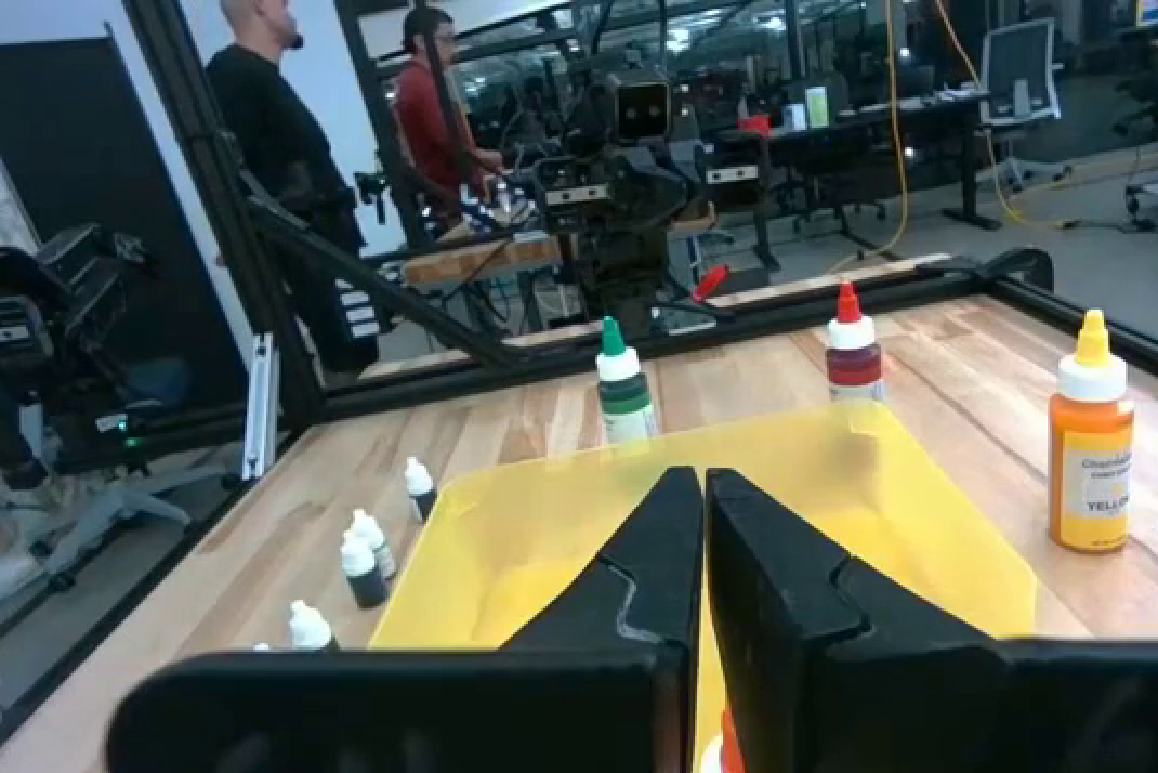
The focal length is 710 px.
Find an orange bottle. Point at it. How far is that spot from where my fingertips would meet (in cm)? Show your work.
Where the fingertips would meet: pixel (711, 506), depth ≈ 10.9 cm
Orange bottle: pixel (1089, 457), depth ≈ 32.8 cm
Ahead = object depth − fingertip depth = 32.8 − 10.9 = 21.9 cm
Right of the fingertips ≈ 19.9 cm
Down from the fingertips ≈ 1.5 cm
Total distance = √(ahead² + right² + down²) = √(21.9² + 19.9² + 1.5²) = 29.6 cm
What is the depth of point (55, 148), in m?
2.444
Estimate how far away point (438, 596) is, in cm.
35.1
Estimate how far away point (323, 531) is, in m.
0.523
